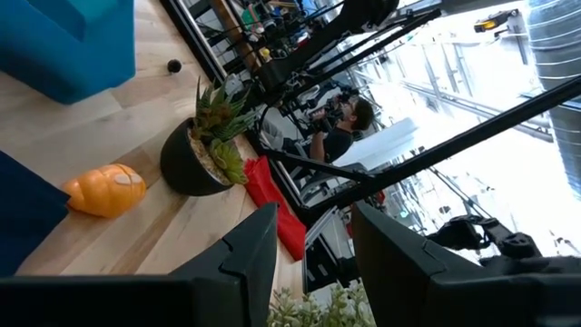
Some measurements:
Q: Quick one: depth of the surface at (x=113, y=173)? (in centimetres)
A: approximately 24.6 cm
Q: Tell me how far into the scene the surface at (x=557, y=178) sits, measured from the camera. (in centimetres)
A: approximately 295.8 cm
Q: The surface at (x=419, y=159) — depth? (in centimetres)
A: approximately 78.4 cm
